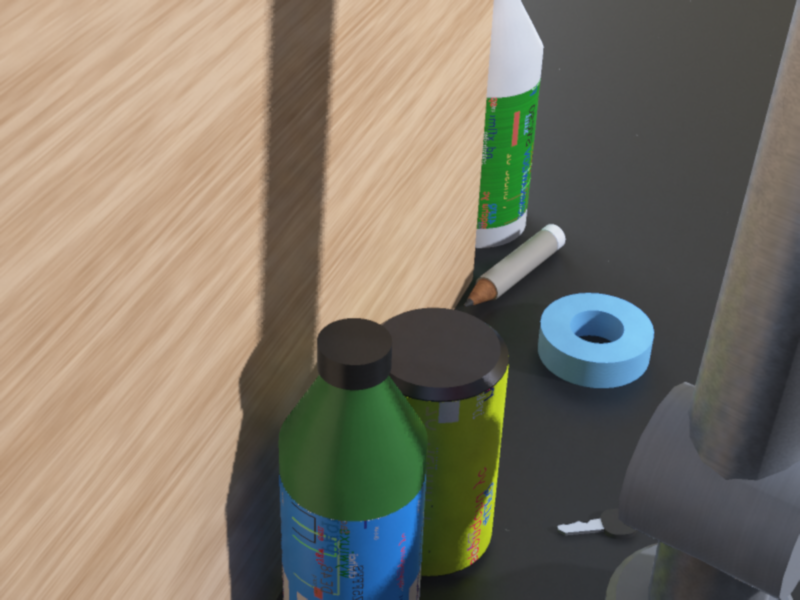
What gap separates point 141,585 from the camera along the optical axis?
50.5cm

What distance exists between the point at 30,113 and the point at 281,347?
23.4cm

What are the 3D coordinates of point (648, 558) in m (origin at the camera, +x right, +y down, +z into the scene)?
(0.116, 0.121, 0.640)

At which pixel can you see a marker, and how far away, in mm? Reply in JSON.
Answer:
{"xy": [516, 265], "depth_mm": 860}

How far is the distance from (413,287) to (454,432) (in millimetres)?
153

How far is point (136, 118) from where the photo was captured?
1.364 feet

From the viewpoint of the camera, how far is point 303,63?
52.7cm

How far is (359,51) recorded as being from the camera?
58.1cm

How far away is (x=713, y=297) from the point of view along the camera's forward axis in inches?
34.04

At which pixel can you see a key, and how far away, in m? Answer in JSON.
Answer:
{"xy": [601, 525], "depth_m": 0.700}

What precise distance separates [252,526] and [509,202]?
355 mm

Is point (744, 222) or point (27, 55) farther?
point (744, 222)

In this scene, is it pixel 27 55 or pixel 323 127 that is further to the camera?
pixel 323 127

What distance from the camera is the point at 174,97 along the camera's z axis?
435mm

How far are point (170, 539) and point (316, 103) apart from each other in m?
0.181

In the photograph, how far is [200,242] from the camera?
1.574 ft

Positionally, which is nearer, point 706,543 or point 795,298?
point 795,298

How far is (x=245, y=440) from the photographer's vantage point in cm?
56.8

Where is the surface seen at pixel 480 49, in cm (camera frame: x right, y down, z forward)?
(4.5, -13.9, 75.7)
